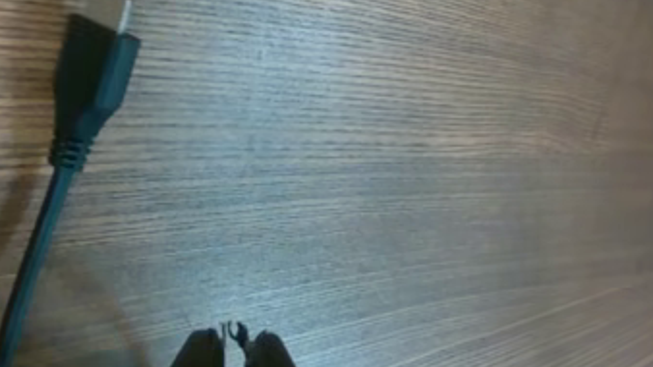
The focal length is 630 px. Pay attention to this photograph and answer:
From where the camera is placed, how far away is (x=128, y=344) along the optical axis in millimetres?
219

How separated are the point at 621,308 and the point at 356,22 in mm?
448

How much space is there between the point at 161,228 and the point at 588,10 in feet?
0.91

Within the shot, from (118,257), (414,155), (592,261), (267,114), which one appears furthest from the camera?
(592,261)

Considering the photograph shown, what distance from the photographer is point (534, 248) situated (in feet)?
1.38

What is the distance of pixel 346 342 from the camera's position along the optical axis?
313mm

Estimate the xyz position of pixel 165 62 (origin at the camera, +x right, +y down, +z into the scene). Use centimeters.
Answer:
(-5.1, -3.8, 19.1)

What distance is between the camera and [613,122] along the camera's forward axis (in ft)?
1.44

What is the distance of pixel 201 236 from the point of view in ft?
0.74

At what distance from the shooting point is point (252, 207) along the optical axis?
23.8 centimetres

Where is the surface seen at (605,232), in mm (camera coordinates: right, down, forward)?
(203, 35, 496)

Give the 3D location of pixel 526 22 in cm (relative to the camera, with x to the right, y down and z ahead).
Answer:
(9.9, -8.1, 32.6)

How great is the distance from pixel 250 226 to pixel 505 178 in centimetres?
17.9

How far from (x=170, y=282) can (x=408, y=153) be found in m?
0.13

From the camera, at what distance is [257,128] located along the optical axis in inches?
8.93

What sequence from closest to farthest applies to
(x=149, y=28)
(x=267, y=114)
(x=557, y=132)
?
1. (x=149, y=28)
2. (x=267, y=114)
3. (x=557, y=132)

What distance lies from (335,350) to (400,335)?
0.05 meters

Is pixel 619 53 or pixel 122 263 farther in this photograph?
pixel 619 53

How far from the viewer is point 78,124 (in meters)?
0.16

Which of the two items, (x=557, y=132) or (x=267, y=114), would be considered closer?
(x=267, y=114)

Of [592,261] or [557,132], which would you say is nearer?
[557,132]

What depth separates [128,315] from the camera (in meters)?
0.21

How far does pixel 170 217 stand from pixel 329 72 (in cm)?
8.3
